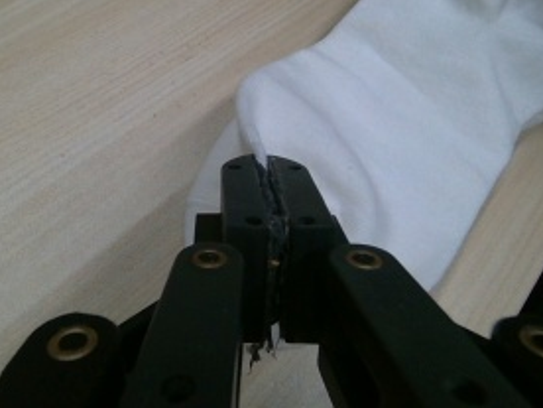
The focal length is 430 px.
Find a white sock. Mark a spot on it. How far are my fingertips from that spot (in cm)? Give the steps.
Where the fingertips would meet: at (260, 200), depth ≈ 11.4 cm
White sock: at (400, 107), depth ≈ 15.7 cm
Ahead = object depth − fingertip depth = 15.7 − 11.4 = 4.3 cm
Right of the fingertips ≈ 5.5 cm
Down from the fingertips ≈ -3.1 cm
Straight-line distance = √(ahead² + right² + down²) = √(4.3² + 5.5² + (-3.1)²) = 7.6 cm
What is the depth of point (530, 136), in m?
0.178
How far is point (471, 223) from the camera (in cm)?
15.0
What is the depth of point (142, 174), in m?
0.142
